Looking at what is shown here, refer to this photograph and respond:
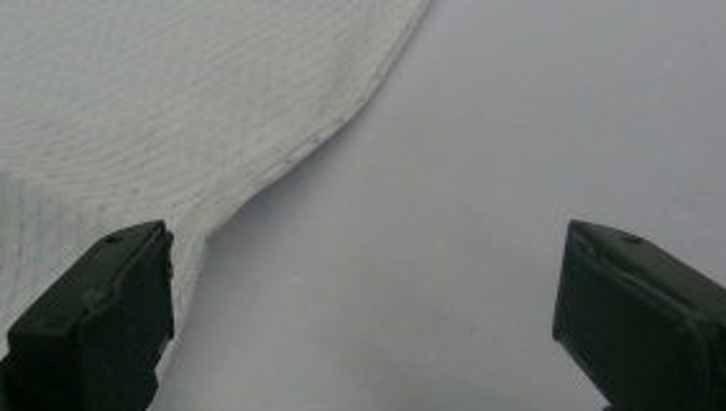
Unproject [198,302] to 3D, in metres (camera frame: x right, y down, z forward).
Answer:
(-0.048, 0.028, 0.157)

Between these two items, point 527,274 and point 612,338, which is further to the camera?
point 527,274

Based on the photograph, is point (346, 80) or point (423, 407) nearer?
point (423, 407)

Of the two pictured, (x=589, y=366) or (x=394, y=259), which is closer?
(x=589, y=366)

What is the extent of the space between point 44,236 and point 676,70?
0.224 m

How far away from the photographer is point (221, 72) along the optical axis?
0.672 ft

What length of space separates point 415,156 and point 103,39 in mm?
131

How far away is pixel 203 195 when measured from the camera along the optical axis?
0.571ft

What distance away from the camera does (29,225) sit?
164mm

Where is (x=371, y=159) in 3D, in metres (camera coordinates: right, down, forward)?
(0.002, -0.015, 0.187)

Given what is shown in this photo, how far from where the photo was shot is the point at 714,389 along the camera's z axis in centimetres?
6.9

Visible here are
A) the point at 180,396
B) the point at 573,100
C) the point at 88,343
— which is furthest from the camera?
the point at 573,100

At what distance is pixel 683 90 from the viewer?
8.18 inches

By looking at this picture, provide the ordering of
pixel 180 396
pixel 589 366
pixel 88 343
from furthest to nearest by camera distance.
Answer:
pixel 180 396, pixel 589 366, pixel 88 343

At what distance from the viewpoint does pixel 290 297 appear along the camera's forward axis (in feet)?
0.523

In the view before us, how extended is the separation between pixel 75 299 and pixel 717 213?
0.607 ft

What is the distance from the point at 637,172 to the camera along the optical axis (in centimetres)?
18.8

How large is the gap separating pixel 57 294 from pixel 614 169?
17.2 centimetres

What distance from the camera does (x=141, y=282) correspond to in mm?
83

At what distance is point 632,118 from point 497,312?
0.090m

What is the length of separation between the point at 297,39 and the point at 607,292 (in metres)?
0.163

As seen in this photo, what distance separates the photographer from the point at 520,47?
216 mm

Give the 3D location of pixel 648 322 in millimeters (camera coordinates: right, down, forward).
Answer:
(38, 16, 78)
